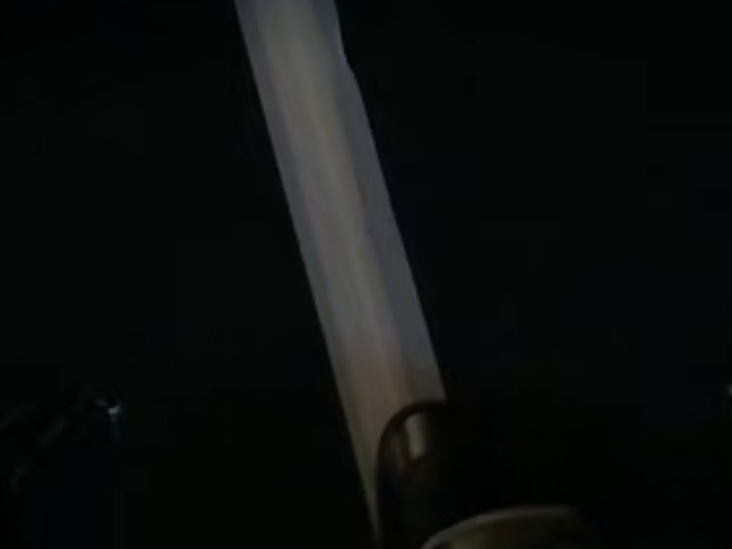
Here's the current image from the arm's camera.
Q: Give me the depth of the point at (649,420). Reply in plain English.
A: Close to 25.9 inches.
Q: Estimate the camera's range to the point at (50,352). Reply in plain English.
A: Looks like 24.5 inches.
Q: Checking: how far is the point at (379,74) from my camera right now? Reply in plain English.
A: Roughly 24.8 inches from the viewpoint.
